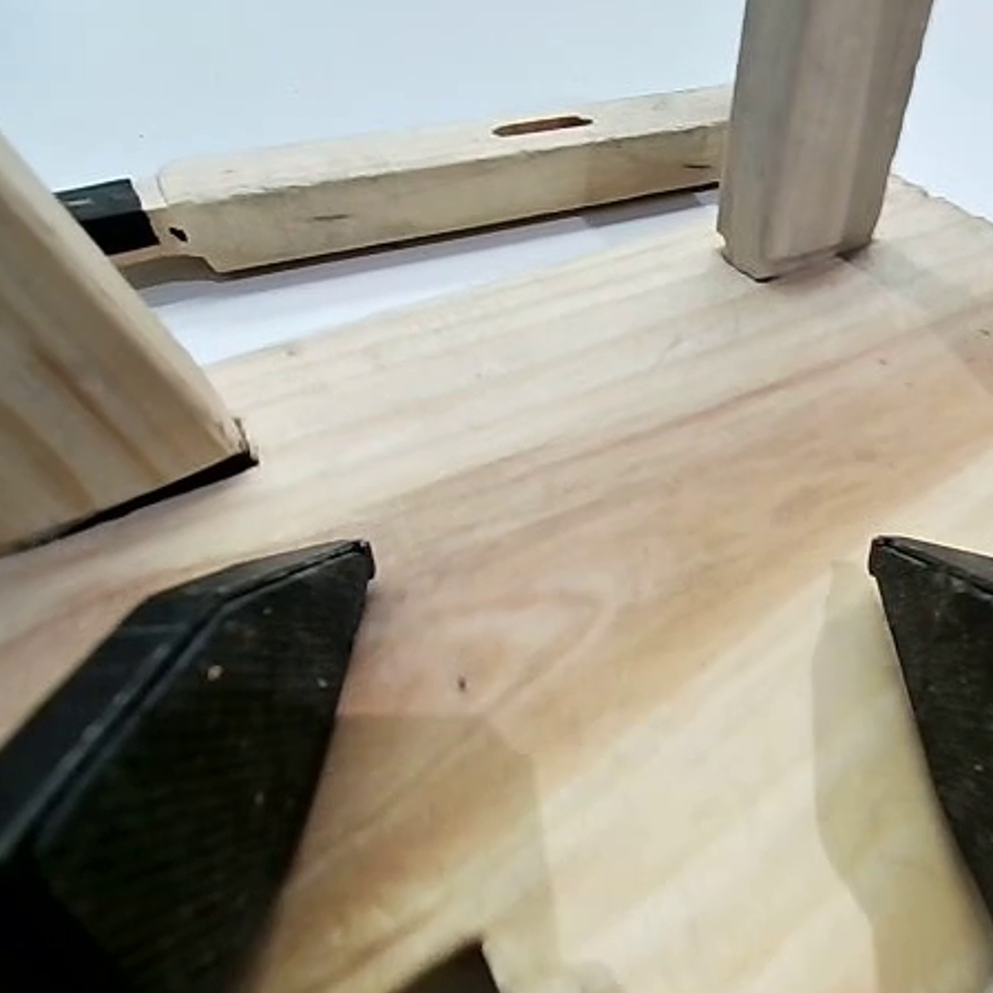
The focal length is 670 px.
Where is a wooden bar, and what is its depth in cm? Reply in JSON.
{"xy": [834, 25], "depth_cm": 13.8}
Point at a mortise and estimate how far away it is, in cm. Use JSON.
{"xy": [549, 122], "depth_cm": 19.9}
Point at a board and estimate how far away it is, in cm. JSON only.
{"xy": [622, 764], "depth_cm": 8.5}
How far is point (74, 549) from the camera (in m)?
0.109
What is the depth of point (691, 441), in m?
0.124
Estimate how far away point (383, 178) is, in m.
0.182
